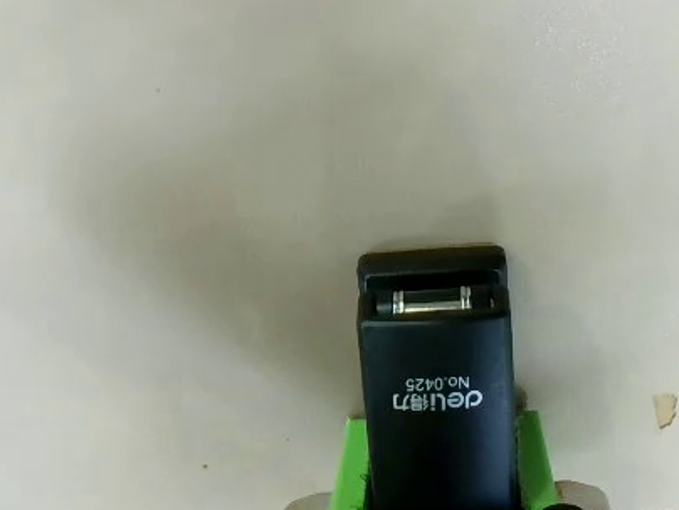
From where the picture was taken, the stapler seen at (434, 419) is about one hundred seven millimetres away.
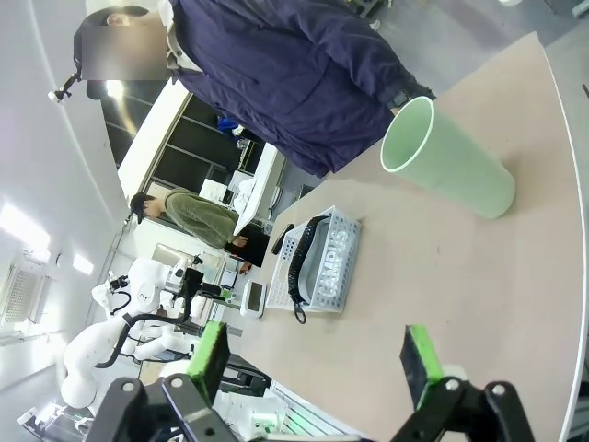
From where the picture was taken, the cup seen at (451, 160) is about two hundred ninety-nine millimetres away.
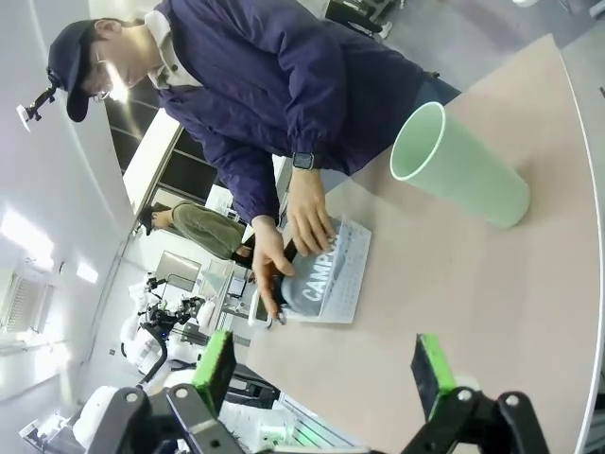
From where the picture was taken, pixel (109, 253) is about four thousand nine hundred nine millimetres away.
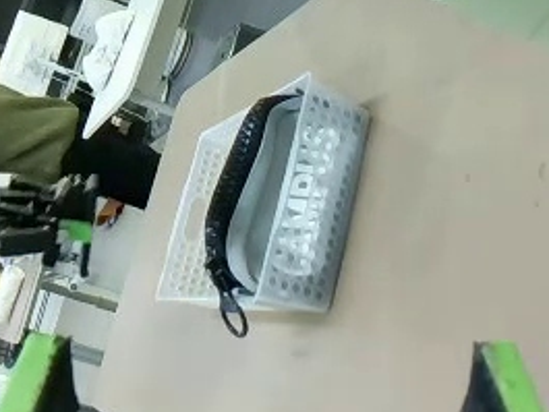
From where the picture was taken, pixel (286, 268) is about six hundred thirty-nine millimetres away.
